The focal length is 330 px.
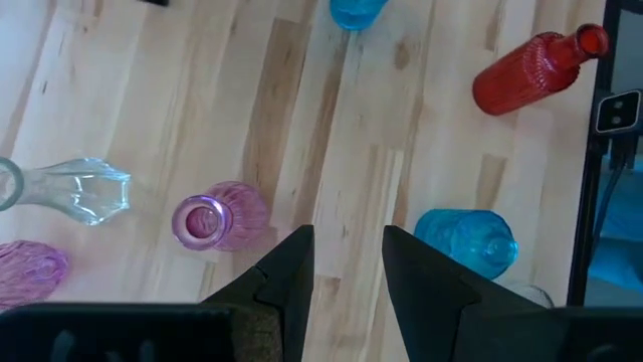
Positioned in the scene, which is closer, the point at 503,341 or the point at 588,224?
the point at 503,341

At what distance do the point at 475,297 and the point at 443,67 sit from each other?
14.82 inches

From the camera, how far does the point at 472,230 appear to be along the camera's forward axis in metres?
0.281

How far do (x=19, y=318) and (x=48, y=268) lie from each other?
33.4cm

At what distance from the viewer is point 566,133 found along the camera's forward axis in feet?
1.299

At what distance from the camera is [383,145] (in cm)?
36.9

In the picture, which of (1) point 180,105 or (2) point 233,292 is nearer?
(2) point 233,292

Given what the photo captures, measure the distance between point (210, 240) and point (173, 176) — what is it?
0.170 meters

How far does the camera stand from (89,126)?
1.096ft

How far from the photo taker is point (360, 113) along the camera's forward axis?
0.369 m

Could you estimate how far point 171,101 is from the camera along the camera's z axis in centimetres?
34.6

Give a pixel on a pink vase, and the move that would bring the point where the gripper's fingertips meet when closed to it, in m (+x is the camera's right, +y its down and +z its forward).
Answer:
(206, 218), offset (-0.082, 0.002, 0.091)

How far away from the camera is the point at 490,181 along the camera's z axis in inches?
14.98

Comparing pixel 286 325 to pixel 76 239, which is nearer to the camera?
pixel 286 325

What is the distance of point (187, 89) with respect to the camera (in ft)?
1.143

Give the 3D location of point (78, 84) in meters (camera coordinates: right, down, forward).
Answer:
(-0.255, -0.103, 0.336)

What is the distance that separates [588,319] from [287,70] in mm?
362

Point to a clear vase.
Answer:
(75, 189)

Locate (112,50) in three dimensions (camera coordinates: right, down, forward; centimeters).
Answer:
(-22.5, -14.1, 34.2)
